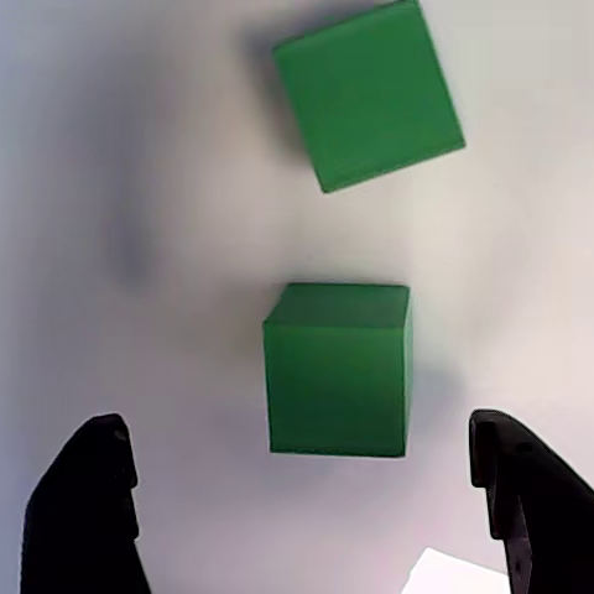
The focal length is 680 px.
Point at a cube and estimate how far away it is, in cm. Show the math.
Location: (335, 339)
Edges: (265, 370), (410, 370)
Size in the image = 410 - 265 = 145 px
Real size ~ 2.2 cm
Depth = focal length * real size / size in the image = 680 * 2.2 / 145 = 10.3 cm
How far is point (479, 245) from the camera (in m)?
0.121
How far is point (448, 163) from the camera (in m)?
0.118
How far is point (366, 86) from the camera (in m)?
0.097
